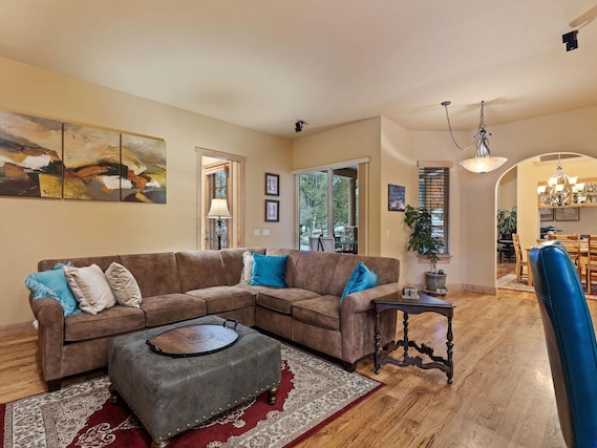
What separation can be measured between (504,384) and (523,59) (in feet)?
10.6

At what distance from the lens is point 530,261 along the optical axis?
48.8 inches

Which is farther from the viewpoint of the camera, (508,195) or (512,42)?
(508,195)

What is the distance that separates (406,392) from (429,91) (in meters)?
3.67

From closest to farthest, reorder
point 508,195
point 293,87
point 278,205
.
point 293,87, point 278,205, point 508,195

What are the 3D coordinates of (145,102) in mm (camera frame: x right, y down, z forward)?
(-2182, -1730, 4484)

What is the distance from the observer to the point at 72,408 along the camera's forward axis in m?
2.10

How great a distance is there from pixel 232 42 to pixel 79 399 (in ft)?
10.7

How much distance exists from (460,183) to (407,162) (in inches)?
43.1

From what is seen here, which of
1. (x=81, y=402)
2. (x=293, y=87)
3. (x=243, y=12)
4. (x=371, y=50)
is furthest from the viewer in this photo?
(x=293, y=87)

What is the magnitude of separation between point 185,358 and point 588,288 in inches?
278

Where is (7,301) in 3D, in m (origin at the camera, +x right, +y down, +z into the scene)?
(-3.21, 0.86, 3.43)

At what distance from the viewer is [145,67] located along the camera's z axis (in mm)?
3595

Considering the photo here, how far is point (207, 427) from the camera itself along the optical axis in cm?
193

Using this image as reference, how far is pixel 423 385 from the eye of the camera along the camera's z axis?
252 cm

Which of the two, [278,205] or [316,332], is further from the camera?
[278,205]

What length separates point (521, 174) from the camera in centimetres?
826

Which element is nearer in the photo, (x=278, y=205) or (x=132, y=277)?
(x=132, y=277)

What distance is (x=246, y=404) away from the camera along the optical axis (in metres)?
2.18

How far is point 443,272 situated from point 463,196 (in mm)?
1497

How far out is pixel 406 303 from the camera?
2558mm

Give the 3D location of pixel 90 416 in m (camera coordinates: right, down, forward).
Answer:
(-1.34, 1.24, 2.03)

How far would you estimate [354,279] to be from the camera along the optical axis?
9.71 feet
